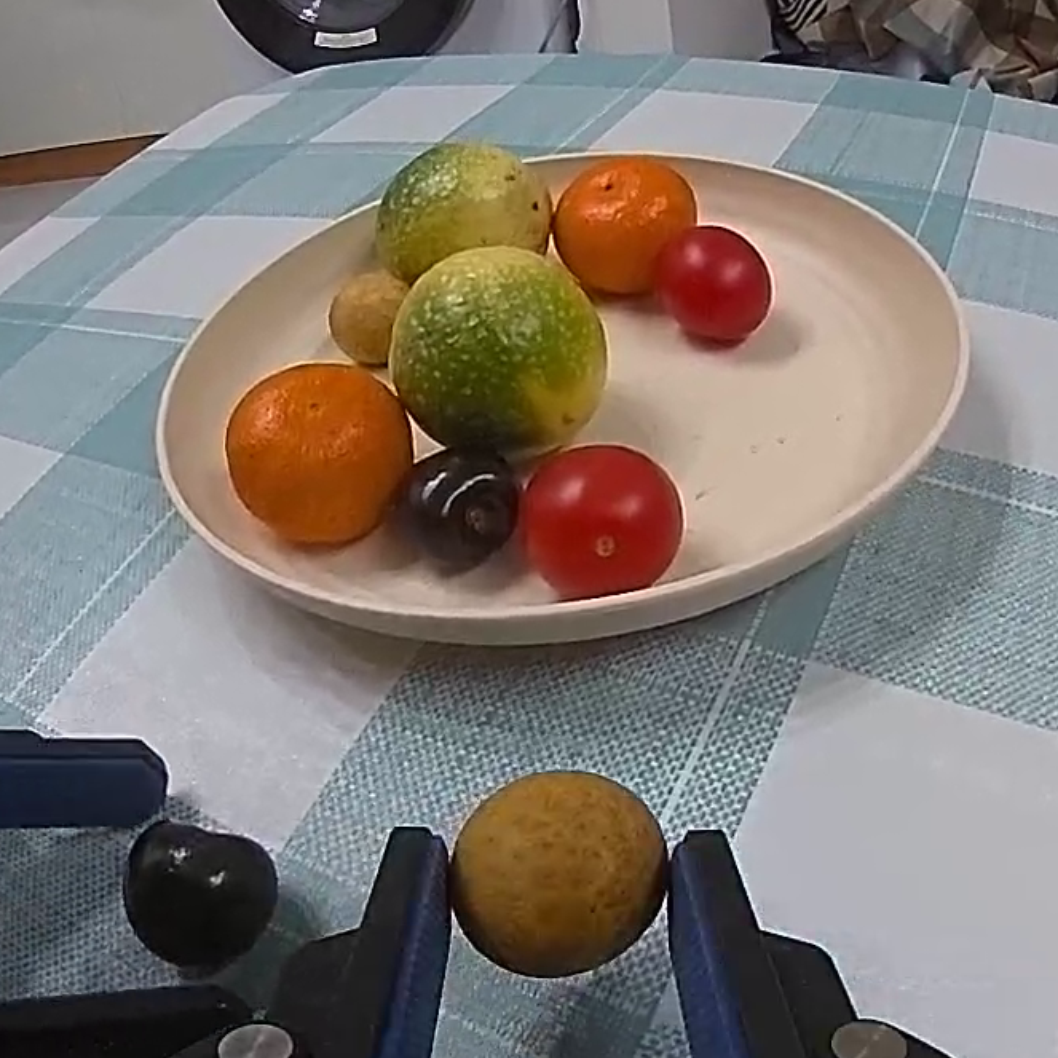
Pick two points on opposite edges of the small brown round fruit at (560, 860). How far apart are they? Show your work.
True span ≈ 2.6 cm
Edges: (560, 771), (560, 979)
Span in the image = 979 - 771 = 208 px
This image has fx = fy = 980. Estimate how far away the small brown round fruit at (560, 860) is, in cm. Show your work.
Distance from the camera = focal length × true span / span in the image = 980 × 2.6 / 208 = 12.2 cm
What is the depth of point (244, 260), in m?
0.34
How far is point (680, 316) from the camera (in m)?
0.24
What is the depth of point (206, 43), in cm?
137.4
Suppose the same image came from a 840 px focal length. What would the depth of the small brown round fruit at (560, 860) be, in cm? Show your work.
Distance from the camera = focal length × true span / span in the image = 840 × 2.6 / 208 = 10.5 cm
